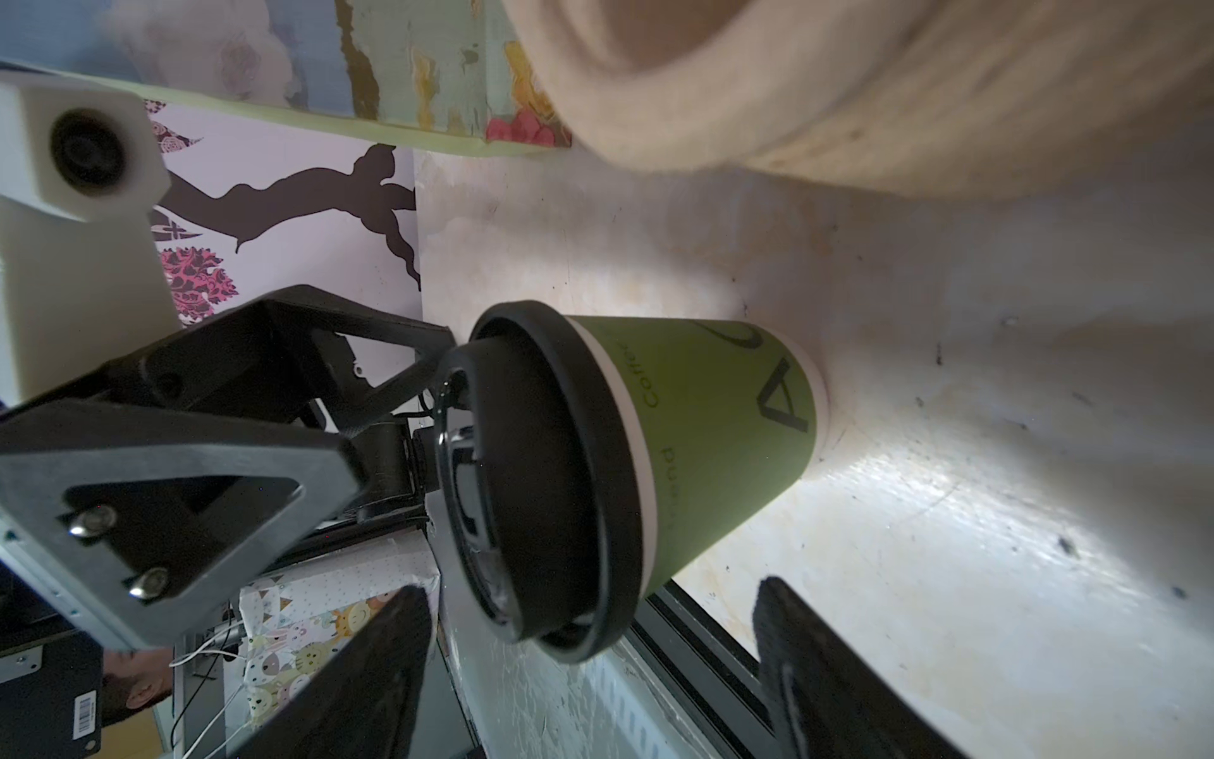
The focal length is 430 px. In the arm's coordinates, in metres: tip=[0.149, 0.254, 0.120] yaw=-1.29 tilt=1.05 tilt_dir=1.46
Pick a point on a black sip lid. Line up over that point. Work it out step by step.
Black sip lid: at (537, 481)
Spot straight below the gripper: (585, 603)
Gap right in the picture ≈ 0.000 m
Gap up in the picture ≈ 0.029 m
Picture right, in the arm's axes = (cos(yaw), sin(yaw)) = (cos(-1.29), sin(-1.29)) = (0.277, -0.961)
Picture up, in the arm's axes = (-sin(yaw), cos(yaw)) = (0.961, 0.277)
Move = gap right * picture right + gap up * picture up = 0.000 * (0.277, -0.961) + 0.029 * (0.961, 0.277) = (0.028, 0.008) m
New position = tip + move = (0.149, 0.254) + (0.028, 0.008) = (0.177, 0.262) m
Length of the move = sqrt(0.028^2 + 0.008^2) = 0.029 m
Lined up to begin with (within 0.02 m)? 0.029 >= 0.02, so no
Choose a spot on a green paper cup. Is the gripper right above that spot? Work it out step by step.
Green paper cup: at (626, 433)
Spot straight below the gripper: (585, 603)
Gap right in the picture ≈ 0.004 m
Gap up in the picture ≈ 0.036 m
Picture right, in the arm's axes = (cos(yaw), sin(yaw)) = (cos(-1.29), sin(-1.29)) = (0.277, -0.961)
Picture up, in the arm's axes = (-sin(yaw), cos(yaw)) = (0.961, 0.277)
Move = gap right * picture right + gap up * picture up = 0.004 * (0.277, -0.961) + 0.036 * (0.961, 0.277) = (0.036, 0.006) m
New position = tip + move = (0.149, 0.254) + (0.036, 0.006) = (0.185, 0.260) m
Length of the move = sqrt(0.036^2 + 0.006^2) = 0.036 m
Lined up (within 0.02 m)? 0.036 >= 0.02, so no
